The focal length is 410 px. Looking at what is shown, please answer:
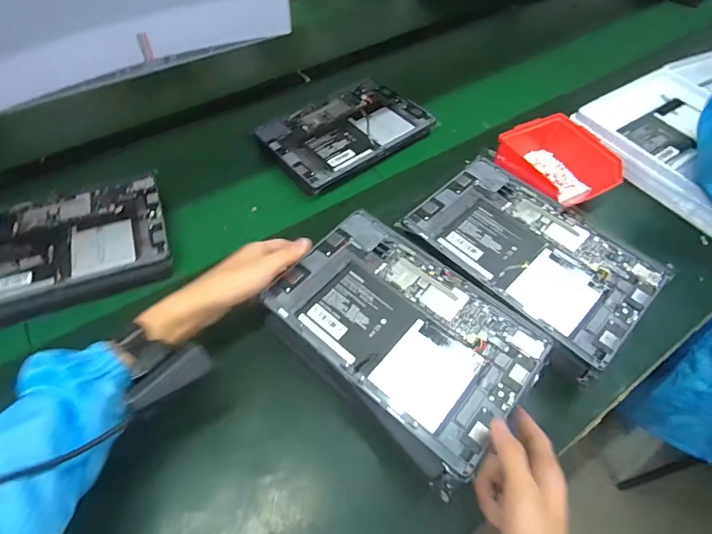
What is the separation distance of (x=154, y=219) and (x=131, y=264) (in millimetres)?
70

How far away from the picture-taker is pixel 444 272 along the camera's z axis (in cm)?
45.7

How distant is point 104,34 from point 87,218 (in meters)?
0.258

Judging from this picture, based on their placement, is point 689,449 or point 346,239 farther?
point 689,449

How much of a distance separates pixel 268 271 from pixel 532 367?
0.273 meters

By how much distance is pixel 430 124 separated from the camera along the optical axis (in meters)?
0.679

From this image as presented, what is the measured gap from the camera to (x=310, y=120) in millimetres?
666

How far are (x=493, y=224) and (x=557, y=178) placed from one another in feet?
0.690

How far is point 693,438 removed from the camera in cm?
82.0

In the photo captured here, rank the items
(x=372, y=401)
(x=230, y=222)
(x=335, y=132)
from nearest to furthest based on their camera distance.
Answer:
(x=372, y=401)
(x=230, y=222)
(x=335, y=132)

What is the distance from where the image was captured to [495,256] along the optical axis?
475 millimetres

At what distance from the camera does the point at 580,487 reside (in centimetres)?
118.6

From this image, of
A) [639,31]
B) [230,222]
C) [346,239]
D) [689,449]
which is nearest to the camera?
[346,239]

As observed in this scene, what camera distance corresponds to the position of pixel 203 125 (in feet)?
2.327

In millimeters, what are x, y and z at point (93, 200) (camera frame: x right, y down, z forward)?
(-360, -91, 540)

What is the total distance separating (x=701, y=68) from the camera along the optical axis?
861mm

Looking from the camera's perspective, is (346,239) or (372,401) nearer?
(372,401)

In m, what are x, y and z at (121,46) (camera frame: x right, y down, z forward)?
(-0.333, -0.313, 0.562)

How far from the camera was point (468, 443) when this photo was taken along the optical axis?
359 mm

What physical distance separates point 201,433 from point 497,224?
40.5 cm

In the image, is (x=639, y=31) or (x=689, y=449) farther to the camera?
(x=639, y=31)

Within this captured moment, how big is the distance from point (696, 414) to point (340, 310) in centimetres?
75.8

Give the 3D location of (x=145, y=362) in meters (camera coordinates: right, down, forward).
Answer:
(-0.169, 0.076, 0.319)
